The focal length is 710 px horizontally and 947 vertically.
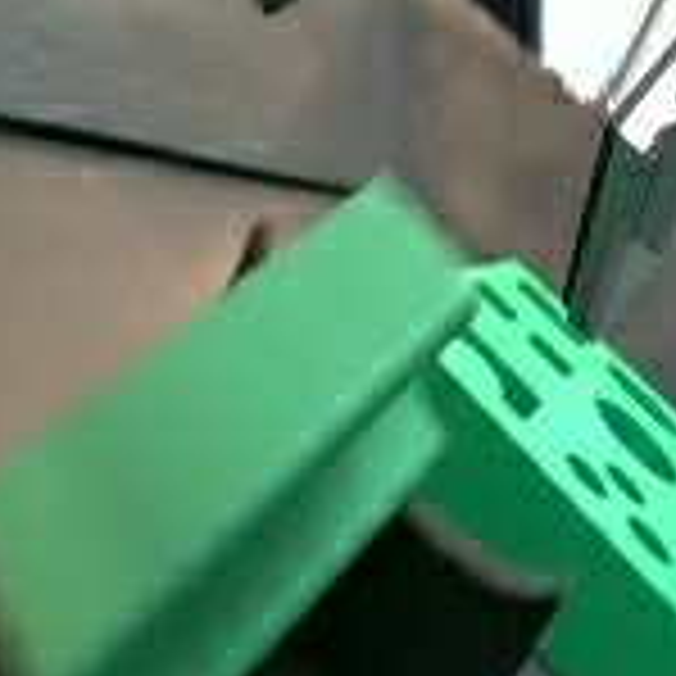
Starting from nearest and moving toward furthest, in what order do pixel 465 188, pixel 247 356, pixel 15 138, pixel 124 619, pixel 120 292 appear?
1. pixel 124 619
2. pixel 247 356
3. pixel 120 292
4. pixel 15 138
5. pixel 465 188

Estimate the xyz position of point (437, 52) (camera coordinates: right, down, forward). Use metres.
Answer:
(0.094, -0.203, 0.649)

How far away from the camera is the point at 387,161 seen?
2.047 ft

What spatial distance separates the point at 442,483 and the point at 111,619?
0.677 feet

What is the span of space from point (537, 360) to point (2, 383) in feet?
0.831

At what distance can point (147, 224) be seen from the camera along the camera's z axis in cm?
35.6

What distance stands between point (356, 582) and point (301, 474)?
77 millimetres

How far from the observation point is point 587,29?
6.365ft

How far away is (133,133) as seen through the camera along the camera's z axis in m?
0.396

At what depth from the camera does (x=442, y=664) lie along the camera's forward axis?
18.9 centimetres

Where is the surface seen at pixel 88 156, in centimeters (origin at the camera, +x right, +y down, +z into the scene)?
(-12.8, -7.1, 37.0)

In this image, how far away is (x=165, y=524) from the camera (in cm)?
12.4

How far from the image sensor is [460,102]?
0.638 m

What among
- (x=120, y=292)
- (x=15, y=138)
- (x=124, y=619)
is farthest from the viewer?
(x=15, y=138)

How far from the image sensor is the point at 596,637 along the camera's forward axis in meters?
0.279

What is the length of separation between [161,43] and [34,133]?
0.096 meters

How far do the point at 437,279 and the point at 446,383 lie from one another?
0.497 ft

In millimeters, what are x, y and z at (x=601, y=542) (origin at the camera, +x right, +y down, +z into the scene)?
(103, 60, 275)

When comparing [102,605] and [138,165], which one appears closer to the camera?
[102,605]

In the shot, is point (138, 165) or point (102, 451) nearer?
point (102, 451)

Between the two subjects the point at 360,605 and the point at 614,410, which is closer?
the point at 360,605

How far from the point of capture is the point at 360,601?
202mm
